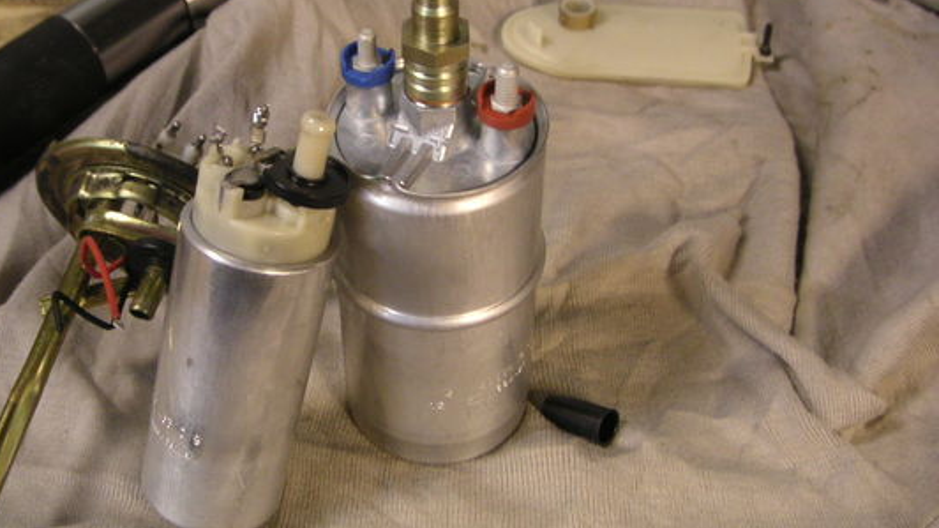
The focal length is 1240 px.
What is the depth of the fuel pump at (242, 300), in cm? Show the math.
Endpoints: (306, 113), (229, 527)
Physical span ≈ 12.1 cm
Apparent span = √((306 - 229)² + (527 - 113)²) = 421 px
Distance = focal length × physical span / apparent span = 1240 × 12.1 / 421 = 35.6 cm
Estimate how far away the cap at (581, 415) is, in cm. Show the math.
Endpoints: (530, 398), (619, 429)
Physical span ≈ 3.1 cm
Apparent span = √((619 - 530)² + (429 - 398)²) = 94 px
Distance = focal length × physical span / apparent span = 1240 × 3.1 / 94 = 40.9 cm
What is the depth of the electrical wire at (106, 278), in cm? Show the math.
Endpoints: (80, 238), (120, 320)
Physical span ≈ 3.1 cm
Apparent span = √((120 - 80)² + (320 - 238)²) = 91 px
Distance = focal length × physical span / apparent span = 1240 × 3.1 / 91 = 42.2 cm
